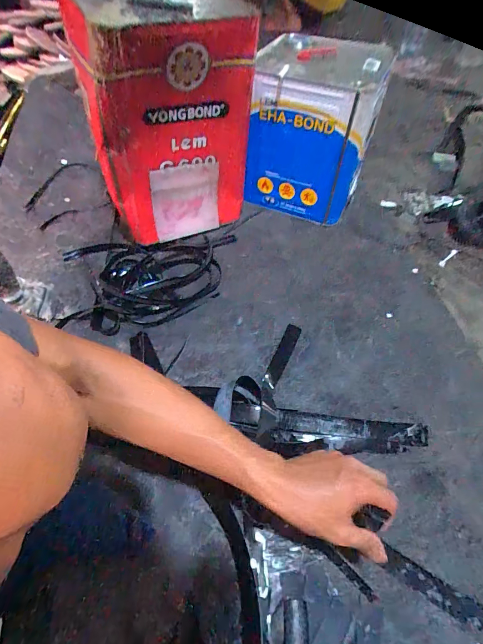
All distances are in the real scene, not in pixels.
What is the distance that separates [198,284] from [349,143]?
0.368m

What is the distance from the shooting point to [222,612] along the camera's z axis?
0.389 m

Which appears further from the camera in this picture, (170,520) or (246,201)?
(246,201)

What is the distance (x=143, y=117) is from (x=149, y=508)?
1.848 ft

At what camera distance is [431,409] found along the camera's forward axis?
1.622 feet

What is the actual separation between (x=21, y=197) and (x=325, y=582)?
83.4cm

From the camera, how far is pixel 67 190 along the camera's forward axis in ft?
2.337

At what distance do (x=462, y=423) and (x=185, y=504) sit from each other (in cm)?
41.4

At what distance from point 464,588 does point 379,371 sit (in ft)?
0.920

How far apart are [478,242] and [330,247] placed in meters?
0.301

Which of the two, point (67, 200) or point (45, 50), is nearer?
point (67, 200)

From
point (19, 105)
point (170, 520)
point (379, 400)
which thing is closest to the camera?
point (170, 520)

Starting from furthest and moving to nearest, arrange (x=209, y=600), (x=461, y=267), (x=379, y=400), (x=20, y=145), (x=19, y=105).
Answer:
(x=19, y=105) → (x=20, y=145) → (x=461, y=267) → (x=379, y=400) → (x=209, y=600)

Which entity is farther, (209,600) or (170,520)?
(170,520)

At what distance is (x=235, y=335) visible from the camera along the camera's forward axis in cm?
59.5

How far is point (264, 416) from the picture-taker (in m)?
0.495

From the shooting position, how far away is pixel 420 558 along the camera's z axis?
1.324 ft

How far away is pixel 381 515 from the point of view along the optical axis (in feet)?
1.098

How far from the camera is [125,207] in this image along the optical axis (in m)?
0.600

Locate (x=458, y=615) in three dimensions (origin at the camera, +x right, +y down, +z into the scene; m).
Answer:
(0.244, 0.330, 0.373)

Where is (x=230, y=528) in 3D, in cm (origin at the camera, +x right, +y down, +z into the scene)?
(-1.5, 27.4, 43.9)

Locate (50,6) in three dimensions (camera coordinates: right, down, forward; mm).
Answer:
(-616, -1018, 1072)

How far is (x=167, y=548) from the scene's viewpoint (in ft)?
1.414
